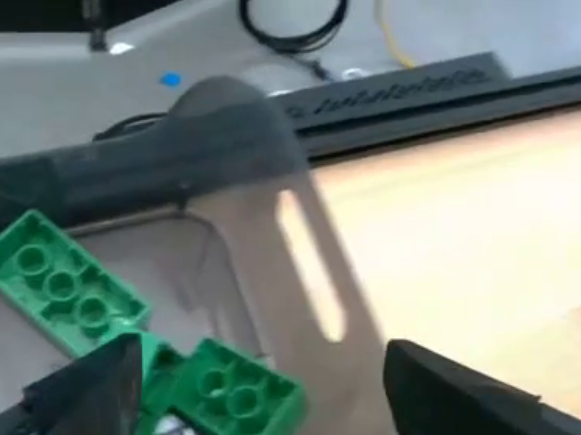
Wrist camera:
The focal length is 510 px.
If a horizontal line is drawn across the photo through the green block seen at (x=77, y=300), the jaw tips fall below it.
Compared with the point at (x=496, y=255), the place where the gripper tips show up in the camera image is lower.
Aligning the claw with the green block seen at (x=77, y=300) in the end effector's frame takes 68 mm left and 21 mm down.
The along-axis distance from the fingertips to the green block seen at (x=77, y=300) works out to 91 mm.
